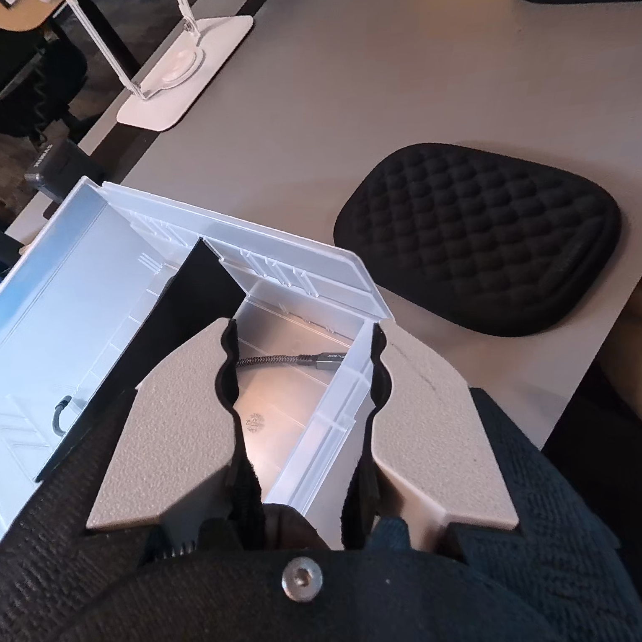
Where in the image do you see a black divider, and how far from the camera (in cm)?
(182, 314), 25.3 cm

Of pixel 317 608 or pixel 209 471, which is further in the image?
pixel 209 471

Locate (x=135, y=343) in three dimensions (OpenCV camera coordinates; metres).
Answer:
(-0.129, 0.018, 0.227)

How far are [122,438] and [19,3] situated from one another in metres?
0.545

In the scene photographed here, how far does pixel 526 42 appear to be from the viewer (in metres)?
0.330

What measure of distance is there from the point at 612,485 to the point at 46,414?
445 millimetres

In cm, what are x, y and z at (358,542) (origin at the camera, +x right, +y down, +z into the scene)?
(2.2, 13.5, 19.4)

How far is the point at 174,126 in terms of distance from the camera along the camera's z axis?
48.9 cm

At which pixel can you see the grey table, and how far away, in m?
[383,75], 0.379 m

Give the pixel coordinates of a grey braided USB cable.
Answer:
[274, 360]

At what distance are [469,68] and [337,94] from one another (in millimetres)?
132

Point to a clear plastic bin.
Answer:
(34,301)

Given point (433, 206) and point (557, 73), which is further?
point (557, 73)

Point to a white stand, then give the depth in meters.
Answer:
(182, 71), 0.527 meters

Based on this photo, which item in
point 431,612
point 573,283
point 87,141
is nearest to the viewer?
point 431,612

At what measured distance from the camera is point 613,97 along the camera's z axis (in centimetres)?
27.7

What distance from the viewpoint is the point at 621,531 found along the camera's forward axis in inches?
7.70

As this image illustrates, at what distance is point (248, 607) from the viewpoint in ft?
0.140

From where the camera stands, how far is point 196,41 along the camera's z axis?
557 millimetres

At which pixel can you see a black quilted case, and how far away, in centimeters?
(478, 236), 24.0 centimeters

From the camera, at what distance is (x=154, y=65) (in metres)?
0.594

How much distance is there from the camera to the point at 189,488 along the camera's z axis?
62mm

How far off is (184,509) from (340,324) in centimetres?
18.9
